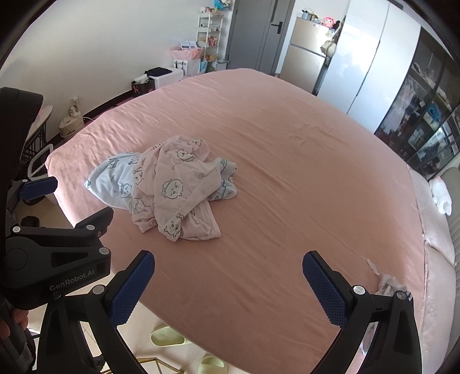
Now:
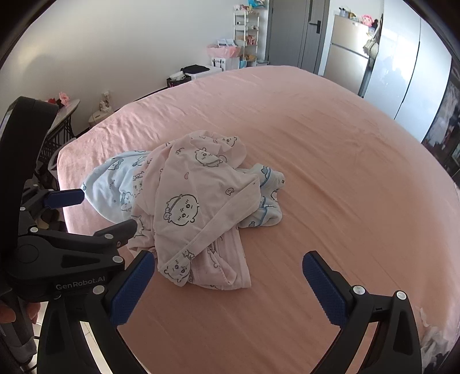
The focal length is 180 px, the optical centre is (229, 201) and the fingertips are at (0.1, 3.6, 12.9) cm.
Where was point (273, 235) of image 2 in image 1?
[232, 204]
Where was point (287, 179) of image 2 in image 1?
[239, 166]
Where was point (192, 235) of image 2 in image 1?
[181, 203]
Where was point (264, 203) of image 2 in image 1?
[224, 183]
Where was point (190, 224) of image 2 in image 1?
[179, 197]
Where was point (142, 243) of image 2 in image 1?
[145, 215]
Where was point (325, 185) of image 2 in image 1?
[268, 170]
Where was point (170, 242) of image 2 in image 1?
[166, 210]
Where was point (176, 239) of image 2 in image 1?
[170, 207]
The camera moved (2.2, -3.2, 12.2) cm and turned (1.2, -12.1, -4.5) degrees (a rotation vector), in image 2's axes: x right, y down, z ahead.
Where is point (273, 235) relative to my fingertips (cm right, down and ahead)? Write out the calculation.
Match in image 1: (232, 204)
Lens distortion: too large to triangulate
Depth by eye ≈ 25.4 cm
Right of the camera ≈ 6.5 cm
Down from the camera ≈ 4.9 cm
From the fingertips = (right, down, depth) - fingertips = (6.5, 4.9, 25.4) - (0.1, 3.6, 12.9) = (6.4, 1.3, 12.5) cm
Between the fingers? no
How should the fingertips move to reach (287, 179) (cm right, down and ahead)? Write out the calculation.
Match in image 1: (239, 166)
Lens distortion: small
Without the rotation = (239, 166) rotated by (-1.2, 12.1, 4.5) degrees = (281, 171)
Shift in y = 171 - 179 = -8 px, too small to triangulate
Depth by eye ≈ 31.5 cm
Right of the camera ≈ 10.8 cm
Down from the camera ≈ -4.1 cm
From the fingertips = (right, down, depth) - fingertips = (10.8, -4.1, 31.5) - (0.1, 3.6, 12.9) = (10.7, -7.7, 18.6) cm
Between the fingers? no
